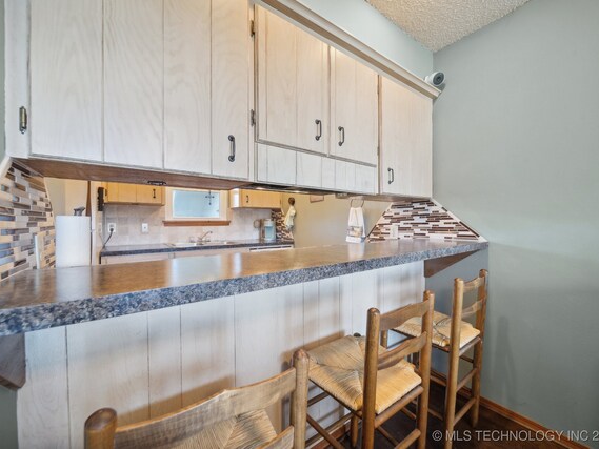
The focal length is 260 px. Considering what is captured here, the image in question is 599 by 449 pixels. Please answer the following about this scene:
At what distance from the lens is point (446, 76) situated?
214 cm

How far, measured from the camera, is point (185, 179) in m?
1.14

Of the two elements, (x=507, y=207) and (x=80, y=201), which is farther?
(x=80, y=201)

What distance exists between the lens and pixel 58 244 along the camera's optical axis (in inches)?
34.5

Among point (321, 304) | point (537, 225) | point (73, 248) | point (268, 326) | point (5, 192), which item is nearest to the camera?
point (5, 192)

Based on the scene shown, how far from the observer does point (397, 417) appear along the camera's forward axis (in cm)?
168

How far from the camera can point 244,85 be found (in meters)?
1.14

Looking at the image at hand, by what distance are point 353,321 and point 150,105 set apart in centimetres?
145

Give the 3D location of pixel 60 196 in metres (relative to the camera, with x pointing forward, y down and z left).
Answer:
(1.69, -0.20, 1.65)

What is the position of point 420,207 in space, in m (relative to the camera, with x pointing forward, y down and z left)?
(2.30, -0.15, -1.04)

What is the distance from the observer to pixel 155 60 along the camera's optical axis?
916 millimetres

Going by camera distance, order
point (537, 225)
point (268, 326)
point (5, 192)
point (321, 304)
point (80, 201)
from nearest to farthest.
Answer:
point (5, 192)
point (268, 326)
point (321, 304)
point (537, 225)
point (80, 201)

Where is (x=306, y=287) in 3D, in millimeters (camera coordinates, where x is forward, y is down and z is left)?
(1278, 312, -31)

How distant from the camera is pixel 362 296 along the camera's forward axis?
1589mm

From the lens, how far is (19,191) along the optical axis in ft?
2.62

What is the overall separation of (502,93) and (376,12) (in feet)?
3.39

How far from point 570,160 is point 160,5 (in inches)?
87.5

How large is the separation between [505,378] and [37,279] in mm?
2514

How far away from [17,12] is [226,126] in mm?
664

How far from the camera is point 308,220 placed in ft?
11.4

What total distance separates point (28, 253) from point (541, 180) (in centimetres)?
263

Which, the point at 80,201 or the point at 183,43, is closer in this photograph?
the point at 183,43

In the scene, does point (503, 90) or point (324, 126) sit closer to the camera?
point (324, 126)
